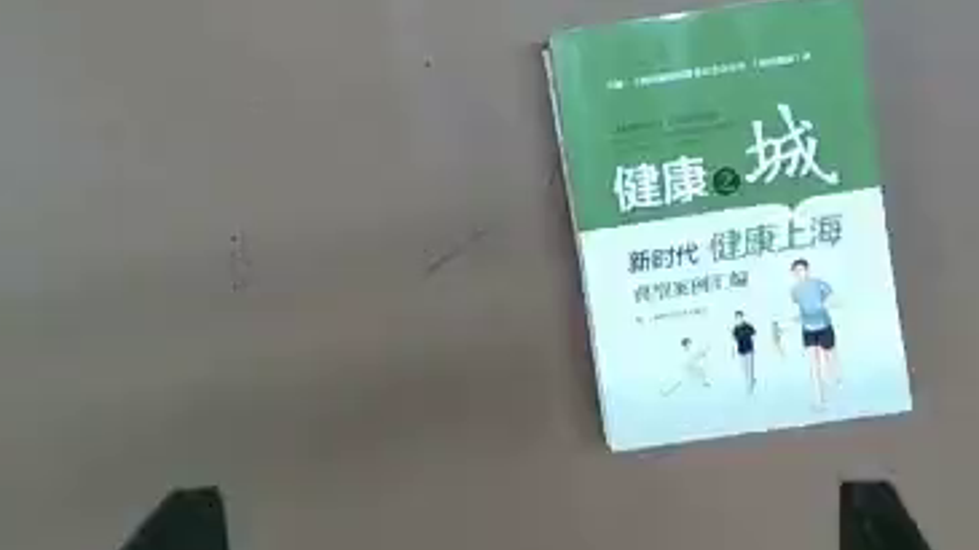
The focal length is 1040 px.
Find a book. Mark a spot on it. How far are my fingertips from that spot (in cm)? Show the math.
Where the fingertips would meet: pixel (542, 489), depth: about 15.6 cm
Book: pixel (717, 132), depth: about 58.3 cm
Ahead = object depth - fingertip depth = 58.3 - 15.6 = 42.7 cm
Right of the fingertips: about 7.5 cm
Down from the fingertips: about -5.1 cm
Straight-line distance = sqrt(ahead^2 + right^2 + down^2) = sqrt(42.7^2 + 7.5^2 + (-5.1)^2) = 43.7 cm
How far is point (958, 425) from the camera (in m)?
0.63
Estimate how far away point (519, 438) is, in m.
0.63
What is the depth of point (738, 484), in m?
0.63
